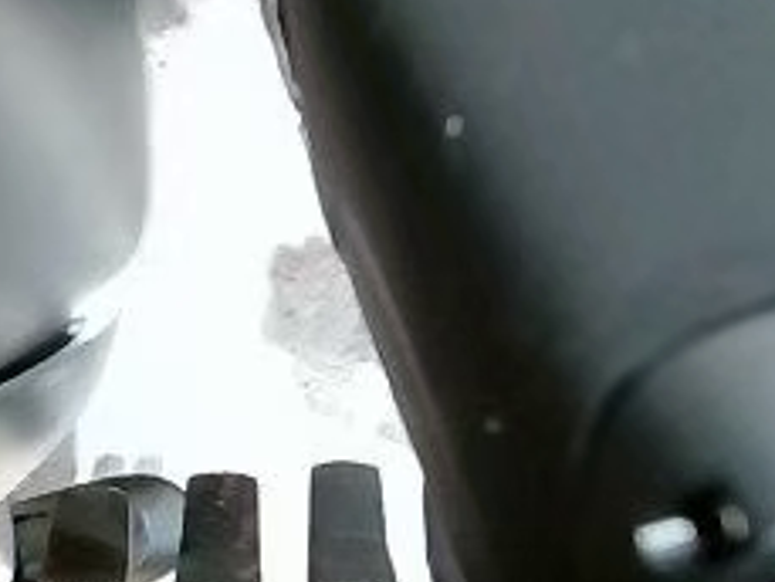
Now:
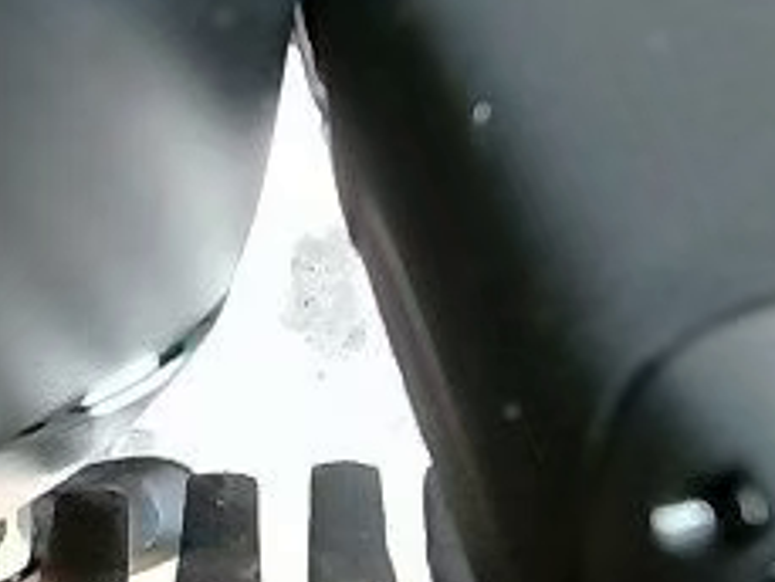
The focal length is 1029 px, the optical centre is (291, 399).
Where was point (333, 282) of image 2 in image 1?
[315, 292]
